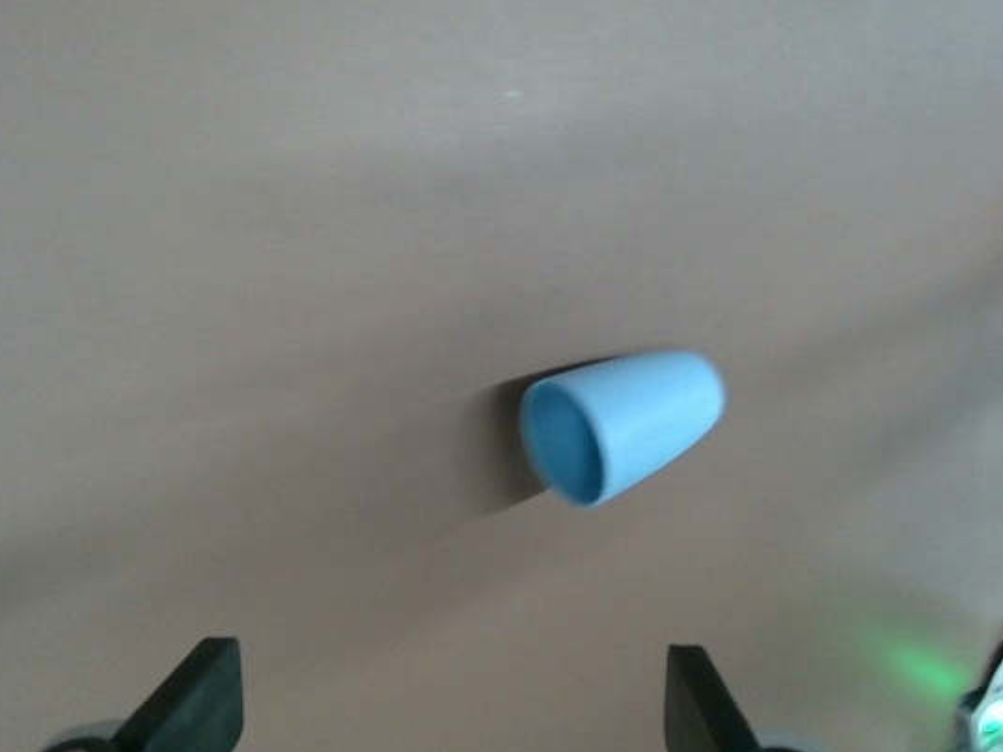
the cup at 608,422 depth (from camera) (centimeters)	37.8
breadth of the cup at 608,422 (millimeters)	70
